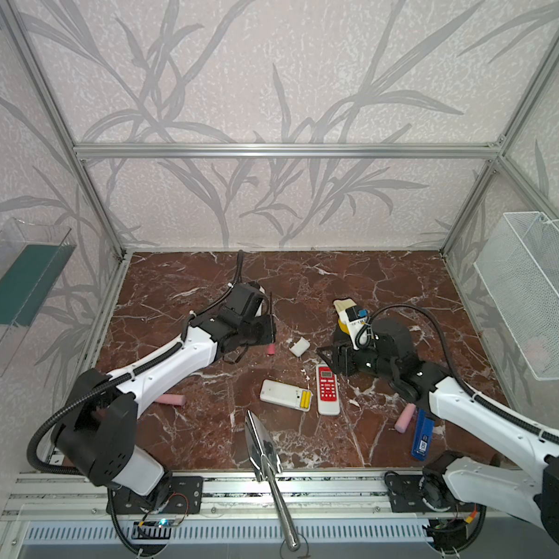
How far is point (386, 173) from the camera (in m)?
1.065
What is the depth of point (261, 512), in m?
0.741
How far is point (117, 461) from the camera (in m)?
0.456
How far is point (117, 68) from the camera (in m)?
0.830
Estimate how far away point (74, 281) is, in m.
1.025
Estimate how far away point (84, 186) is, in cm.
103.2
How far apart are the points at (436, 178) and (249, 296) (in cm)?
78.5
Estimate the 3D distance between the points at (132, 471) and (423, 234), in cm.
114.8
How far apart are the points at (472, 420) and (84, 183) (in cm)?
112.2
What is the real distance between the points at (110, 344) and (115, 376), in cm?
60.1
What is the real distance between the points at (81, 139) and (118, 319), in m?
0.530
